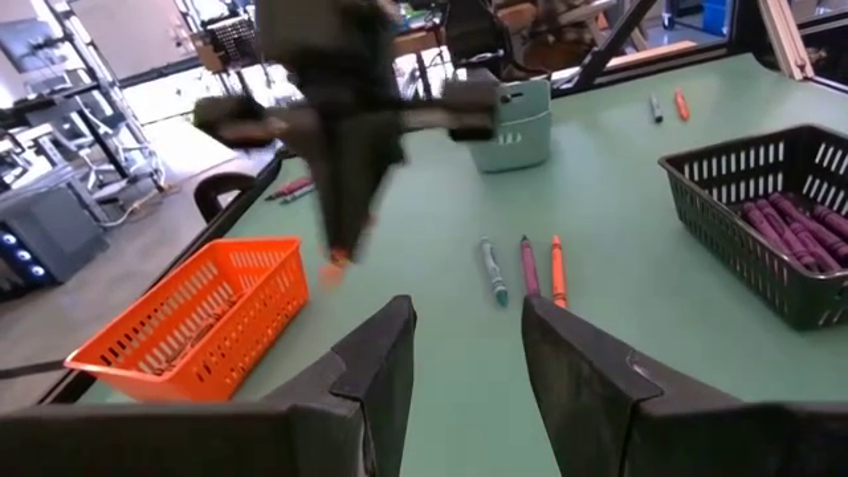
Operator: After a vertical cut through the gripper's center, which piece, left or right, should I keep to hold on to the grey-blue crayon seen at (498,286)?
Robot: right
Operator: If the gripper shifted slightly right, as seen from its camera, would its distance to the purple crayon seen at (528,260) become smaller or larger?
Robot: smaller
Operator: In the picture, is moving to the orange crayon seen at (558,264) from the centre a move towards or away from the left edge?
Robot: away from
